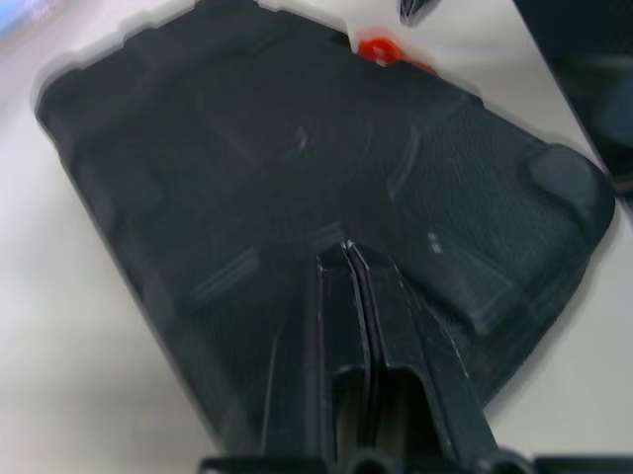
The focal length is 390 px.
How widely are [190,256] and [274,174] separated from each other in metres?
0.037

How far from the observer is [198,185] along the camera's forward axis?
0.131m

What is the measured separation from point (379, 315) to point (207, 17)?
196 millimetres

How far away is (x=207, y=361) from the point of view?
9.9cm

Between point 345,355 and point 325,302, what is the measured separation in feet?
0.040

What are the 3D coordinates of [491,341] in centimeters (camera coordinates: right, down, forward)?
(4.1, 2.4, 9.2)

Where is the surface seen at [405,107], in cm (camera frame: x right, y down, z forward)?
(3.0, -4.5, 13.3)

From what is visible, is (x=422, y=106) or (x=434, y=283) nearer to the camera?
(x=434, y=283)

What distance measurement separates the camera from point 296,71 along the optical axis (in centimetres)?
15.8

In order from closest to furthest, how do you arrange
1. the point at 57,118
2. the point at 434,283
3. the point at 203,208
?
the point at 434,283 → the point at 203,208 → the point at 57,118

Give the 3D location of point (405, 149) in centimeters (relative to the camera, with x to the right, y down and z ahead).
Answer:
(2.8, -2.8, 12.2)

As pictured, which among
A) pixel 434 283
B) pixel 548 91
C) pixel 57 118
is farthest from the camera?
pixel 548 91

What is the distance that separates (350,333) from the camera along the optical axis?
0.064m

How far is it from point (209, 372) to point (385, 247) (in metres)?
0.056

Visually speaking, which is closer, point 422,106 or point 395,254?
point 395,254

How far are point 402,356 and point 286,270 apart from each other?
0.173 ft

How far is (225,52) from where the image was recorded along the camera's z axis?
17.7cm

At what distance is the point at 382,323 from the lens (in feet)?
0.214

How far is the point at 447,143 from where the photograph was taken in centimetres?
12.1

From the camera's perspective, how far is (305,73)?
0.156m

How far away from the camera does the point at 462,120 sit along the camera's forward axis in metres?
0.125

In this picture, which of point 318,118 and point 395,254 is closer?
point 395,254

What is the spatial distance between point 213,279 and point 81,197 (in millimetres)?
80
